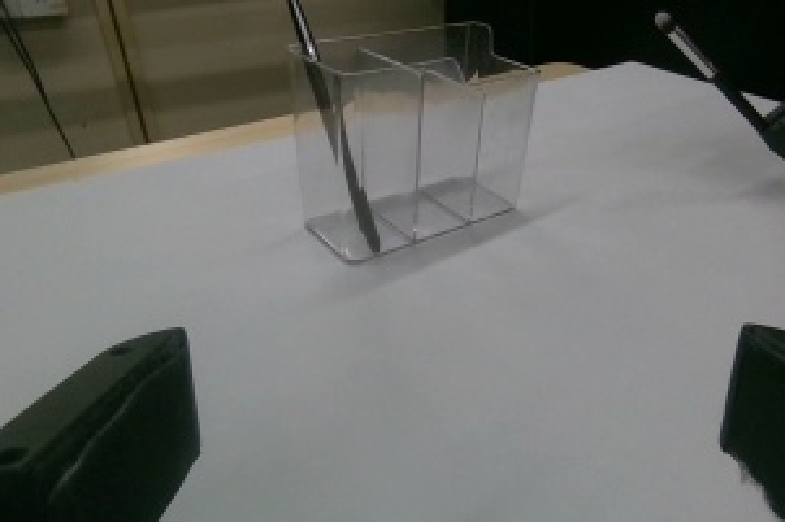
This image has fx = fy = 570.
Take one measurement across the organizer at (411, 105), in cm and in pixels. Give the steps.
Physical size ≈ 13.3 cm
Edge pixels: (296, 155), (528, 127)
Size in the image = √((528 − 296)² + (155 − 127)²) = 234 px
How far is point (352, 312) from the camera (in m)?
0.276
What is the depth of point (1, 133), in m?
1.209
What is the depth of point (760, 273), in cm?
31.2
